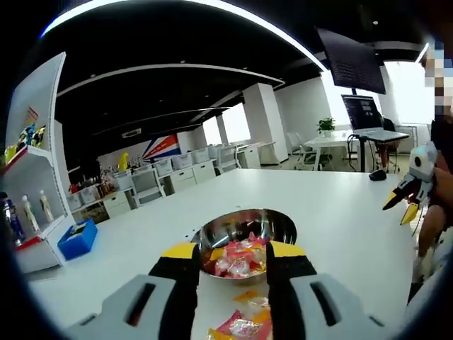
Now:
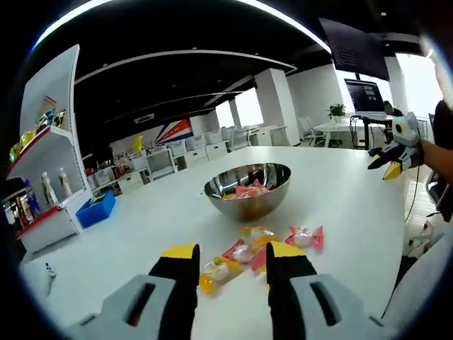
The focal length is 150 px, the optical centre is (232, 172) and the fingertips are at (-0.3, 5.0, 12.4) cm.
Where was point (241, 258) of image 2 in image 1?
[239, 335]
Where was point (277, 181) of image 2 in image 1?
[277, 235]
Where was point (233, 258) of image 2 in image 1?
[230, 333]
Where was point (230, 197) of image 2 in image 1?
[221, 255]
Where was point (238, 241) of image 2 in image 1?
[234, 314]
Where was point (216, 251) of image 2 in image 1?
[209, 322]
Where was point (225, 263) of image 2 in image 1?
[221, 336]
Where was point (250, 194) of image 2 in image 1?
[246, 259]
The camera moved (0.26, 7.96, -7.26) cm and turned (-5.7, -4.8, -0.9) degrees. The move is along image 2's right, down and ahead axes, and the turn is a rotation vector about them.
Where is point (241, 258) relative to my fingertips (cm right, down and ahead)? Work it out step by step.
Match in image 1: (239, 335)
Lens distortion: too large to triangulate
Estimated depth ≈ 20.3 cm
Right of the camera ≈ 1.4 cm
Down from the camera ≈ 13.2 cm
From the fingertips = (right, down, depth) - fingertips = (1.4, 13.2, 20.3) - (-0.3, 5.0, 12.4) = (1.7, 8.2, 7.9) cm
Is that point where the fingertips would close? no
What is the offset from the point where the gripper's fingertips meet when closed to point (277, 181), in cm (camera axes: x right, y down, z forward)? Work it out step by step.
Match in image 1: (277, 235)
Lens distortion: too large to triangulate
Estimated depth ≈ 35.1 cm
Right of the camera ≈ 11.1 cm
Down from the camera ≈ 2.2 cm
From the fingertips = (right, down, depth) - fingertips = (11.1, 2.2, 35.1) - (-0.3, 5.0, 12.4) = (11.4, -2.8, 22.7) cm
Is that point where the fingertips would close? no
